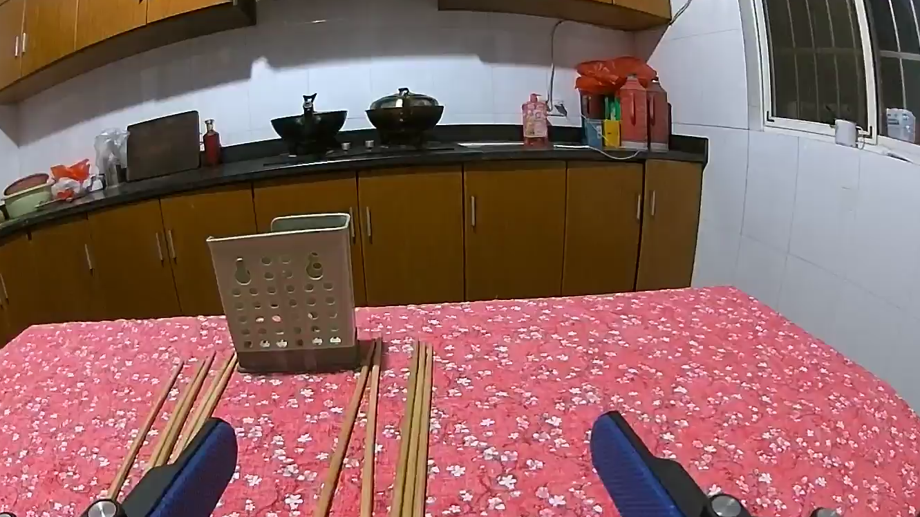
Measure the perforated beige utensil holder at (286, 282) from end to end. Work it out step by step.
Physical size ≈ 15.9 cm
Edges: (278, 218), (286, 371)
Size in pixels = √((286 − 278)² + (371 − 218)²) = 153 px
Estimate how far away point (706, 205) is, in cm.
163.8
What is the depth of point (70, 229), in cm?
135.7
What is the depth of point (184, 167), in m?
1.819
